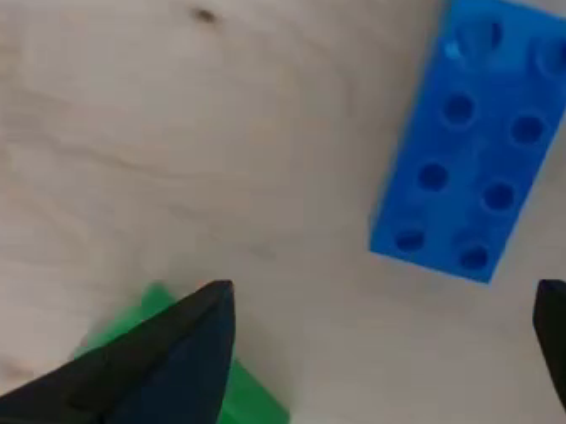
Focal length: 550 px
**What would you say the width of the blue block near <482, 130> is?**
approximately 3.1 cm

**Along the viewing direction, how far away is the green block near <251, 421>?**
approximately 15.9 cm

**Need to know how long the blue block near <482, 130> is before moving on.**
approximately 6.1 cm

